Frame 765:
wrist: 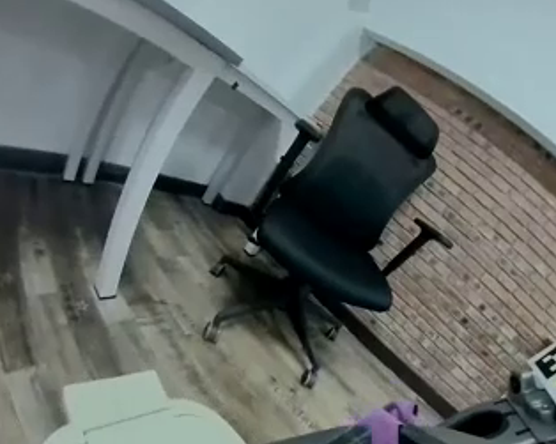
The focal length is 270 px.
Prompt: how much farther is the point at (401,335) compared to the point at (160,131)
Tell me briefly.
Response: Just about 53.9 centimeters.

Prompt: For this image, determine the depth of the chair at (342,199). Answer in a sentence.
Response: The depth is 113.0 centimeters.

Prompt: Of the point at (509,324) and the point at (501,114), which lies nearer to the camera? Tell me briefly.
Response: The point at (509,324), it seems.

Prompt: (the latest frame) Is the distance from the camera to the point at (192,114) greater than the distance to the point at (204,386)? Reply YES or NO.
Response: YES.

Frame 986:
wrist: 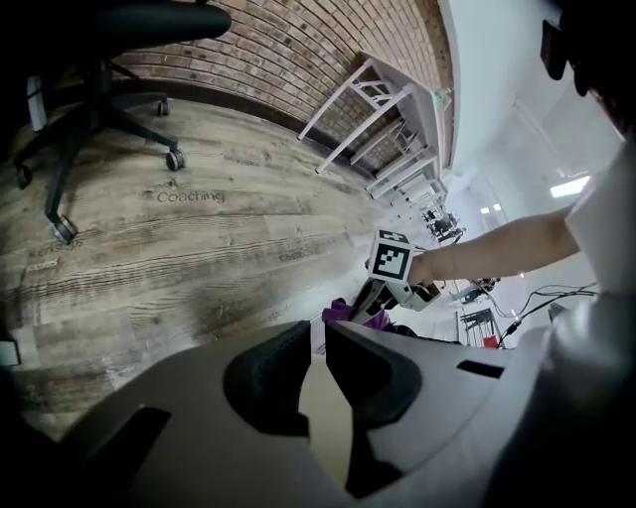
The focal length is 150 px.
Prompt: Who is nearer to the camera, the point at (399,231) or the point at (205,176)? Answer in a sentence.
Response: I'd say the point at (205,176).

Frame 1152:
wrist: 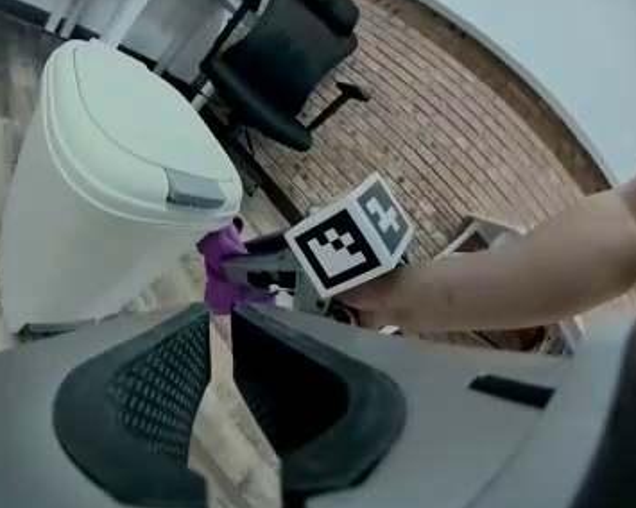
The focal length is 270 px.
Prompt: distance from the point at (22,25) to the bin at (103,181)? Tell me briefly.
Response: Around 149.2 centimeters.

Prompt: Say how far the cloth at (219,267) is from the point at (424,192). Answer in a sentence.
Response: I get 130.7 centimeters.

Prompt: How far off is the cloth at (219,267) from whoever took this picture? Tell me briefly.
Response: Looks like 31.9 centimeters.

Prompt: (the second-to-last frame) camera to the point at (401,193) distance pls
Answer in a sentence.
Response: It's roughly 305.8 centimeters from the lens.

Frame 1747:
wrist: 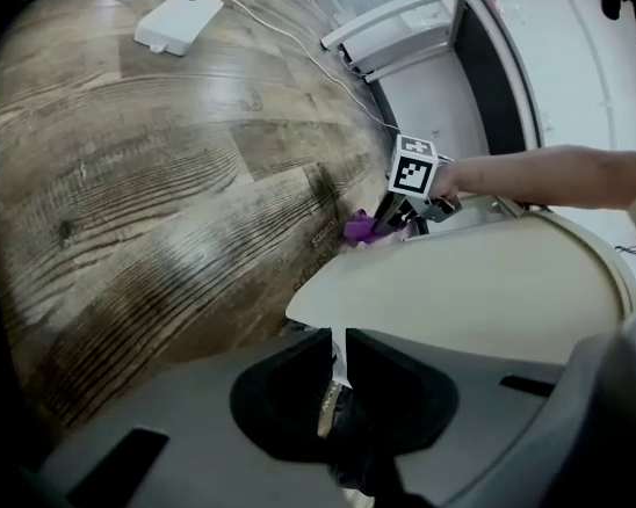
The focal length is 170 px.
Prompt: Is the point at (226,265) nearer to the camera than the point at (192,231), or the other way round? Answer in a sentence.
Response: The point at (192,231) sits closer.

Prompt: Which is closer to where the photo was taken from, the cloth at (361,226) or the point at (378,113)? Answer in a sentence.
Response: The cloth at (361,226) is closer to the camera.

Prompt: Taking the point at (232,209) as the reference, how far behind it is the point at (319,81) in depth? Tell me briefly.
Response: Roughly 21.1 centimeters farther from the camera.

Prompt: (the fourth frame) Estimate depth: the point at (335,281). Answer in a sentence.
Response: The camera is 25.6 centimeters from the point at (335,281).

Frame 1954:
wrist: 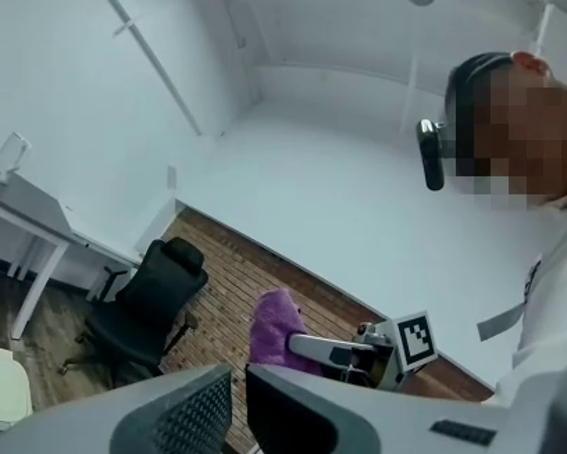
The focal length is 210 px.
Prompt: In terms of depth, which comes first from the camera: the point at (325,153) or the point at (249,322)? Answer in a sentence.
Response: I'd say the point at (249,322).

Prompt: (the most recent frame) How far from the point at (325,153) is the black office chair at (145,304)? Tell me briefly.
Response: Best guess: 193.1 centimeters.

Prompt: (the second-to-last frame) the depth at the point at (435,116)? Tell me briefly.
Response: Somewhere near 91.7 centimeters.

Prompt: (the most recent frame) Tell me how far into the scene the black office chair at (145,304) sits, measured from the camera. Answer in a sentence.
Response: I'd estimate 119.7 centimeters.

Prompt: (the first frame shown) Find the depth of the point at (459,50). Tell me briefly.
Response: Somewhere near 113.2 centimeters.

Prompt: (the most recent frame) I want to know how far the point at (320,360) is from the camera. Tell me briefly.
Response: 21.3 centimeters.

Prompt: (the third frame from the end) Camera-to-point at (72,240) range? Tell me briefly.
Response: 16.9 centimeters from the camera.

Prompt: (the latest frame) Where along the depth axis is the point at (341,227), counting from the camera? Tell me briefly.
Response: Looks like 154.0 centimeters.

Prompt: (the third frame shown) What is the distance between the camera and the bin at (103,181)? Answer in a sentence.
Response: I'd say 13.5 centimeters.

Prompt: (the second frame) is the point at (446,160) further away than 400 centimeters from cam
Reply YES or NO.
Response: NO.

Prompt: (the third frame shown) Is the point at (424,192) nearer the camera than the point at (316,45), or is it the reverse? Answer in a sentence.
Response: That would be the point at (316,45).

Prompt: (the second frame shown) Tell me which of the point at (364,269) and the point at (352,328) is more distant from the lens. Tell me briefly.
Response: The point at (364,269), I'd say.

